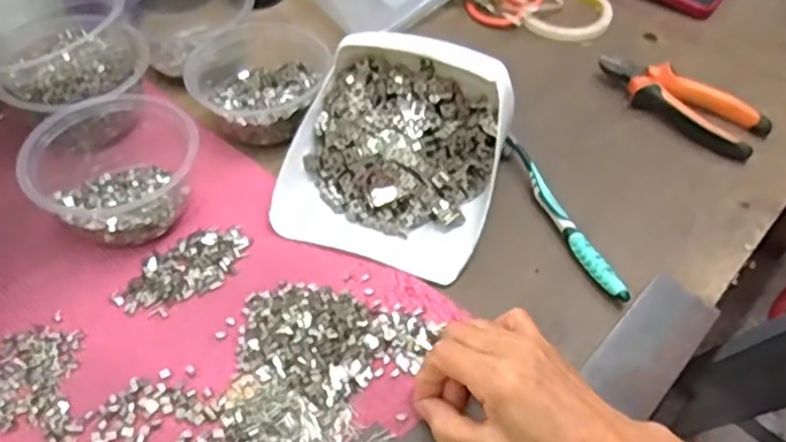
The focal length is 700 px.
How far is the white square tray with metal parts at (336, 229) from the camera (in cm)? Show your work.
Edges: (427, 36), (361, 256)
True size across the line of sight ≈ 17.2 cm
Apparent size = sqrt((427 - 361)^2 + (256 - 36)^2) = 230 px
Distance from the camera = focal length * true size / apparent size = 700 * 17.2 / 230 = 52.3 cm
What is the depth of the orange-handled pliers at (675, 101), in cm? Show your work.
Edges: (599, 66), (752, 148)
True size across the line of sight ≈ 15.3 cm
Apparent size = sqrt((752 - 599)^2 + (148 - 66)^2) = 174 px
Distance from the camera = focal length * true size / apparent size = 700 * 15.3 / 174 = 61.6 cm
